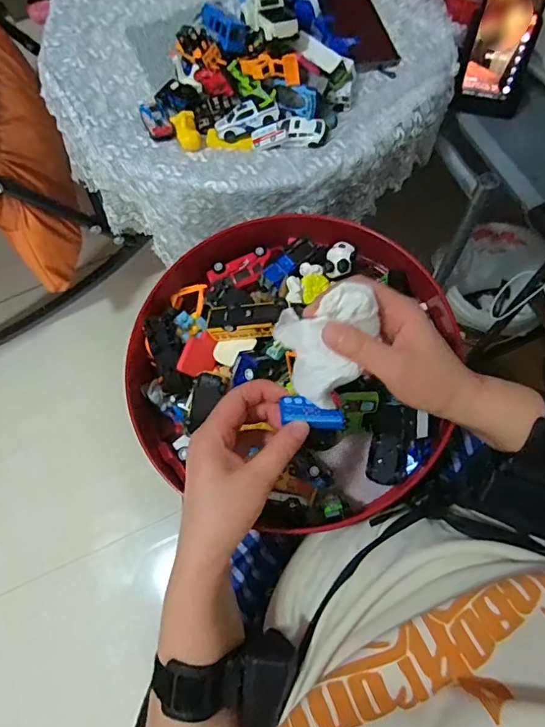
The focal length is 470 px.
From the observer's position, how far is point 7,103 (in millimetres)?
921

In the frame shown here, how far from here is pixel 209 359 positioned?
482 mm

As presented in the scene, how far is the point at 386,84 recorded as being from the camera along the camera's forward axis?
0.623 meters

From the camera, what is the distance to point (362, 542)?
40.0 cm

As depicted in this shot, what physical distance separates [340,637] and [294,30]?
2.055 ft

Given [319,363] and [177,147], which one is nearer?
[319,363]

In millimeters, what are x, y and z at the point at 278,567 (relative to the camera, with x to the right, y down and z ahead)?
(7, 191, 438)

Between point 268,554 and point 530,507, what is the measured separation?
24.1 cm

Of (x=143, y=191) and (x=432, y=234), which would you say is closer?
(x=143, y=191)

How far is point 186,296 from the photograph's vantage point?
0.534 m

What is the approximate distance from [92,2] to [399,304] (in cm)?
73.0

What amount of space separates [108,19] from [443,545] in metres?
0.829

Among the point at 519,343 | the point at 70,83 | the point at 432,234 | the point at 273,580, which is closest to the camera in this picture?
the point at 273,580

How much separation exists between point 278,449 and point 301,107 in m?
0.449

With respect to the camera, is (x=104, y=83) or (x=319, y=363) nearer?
(x=319, y=363)

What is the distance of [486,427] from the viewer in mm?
332

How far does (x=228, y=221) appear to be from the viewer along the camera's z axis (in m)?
0.634

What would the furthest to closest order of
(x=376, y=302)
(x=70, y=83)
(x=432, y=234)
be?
1. (x=432, y=234)
2. (x=70, y=83)
3. (x=376, y=302)

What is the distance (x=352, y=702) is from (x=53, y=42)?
2.812 feet

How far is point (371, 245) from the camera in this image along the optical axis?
50.1cm

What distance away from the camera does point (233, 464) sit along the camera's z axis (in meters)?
0.342

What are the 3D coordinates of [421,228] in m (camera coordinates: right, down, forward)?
(0.391, -0.350, 1.200)

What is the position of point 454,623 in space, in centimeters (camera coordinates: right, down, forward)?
(11.1, 15.8, 27.7)
